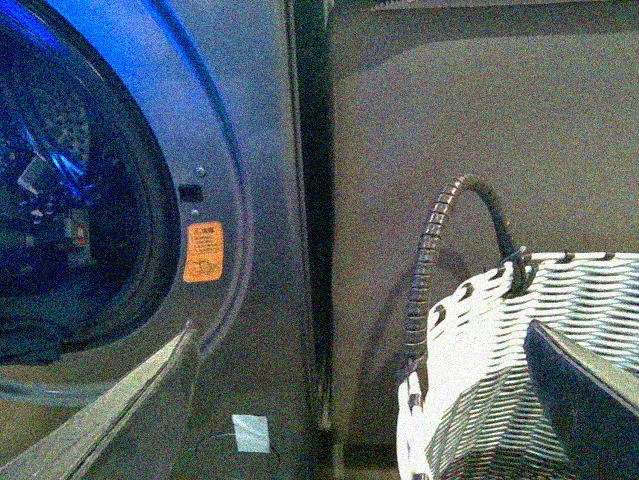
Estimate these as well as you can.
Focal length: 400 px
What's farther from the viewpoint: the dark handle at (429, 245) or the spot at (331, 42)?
The spot at (331, 42).

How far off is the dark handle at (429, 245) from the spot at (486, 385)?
219 mm.

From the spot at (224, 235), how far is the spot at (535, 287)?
252 mm.

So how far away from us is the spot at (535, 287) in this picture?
305 mm.

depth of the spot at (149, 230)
347 mm.

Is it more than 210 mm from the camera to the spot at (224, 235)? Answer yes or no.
Yes.

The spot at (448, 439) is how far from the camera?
372 mm.

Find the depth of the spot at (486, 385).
355 mm.

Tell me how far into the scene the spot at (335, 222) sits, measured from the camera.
353 mm.

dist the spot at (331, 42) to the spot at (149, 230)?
216 mm.

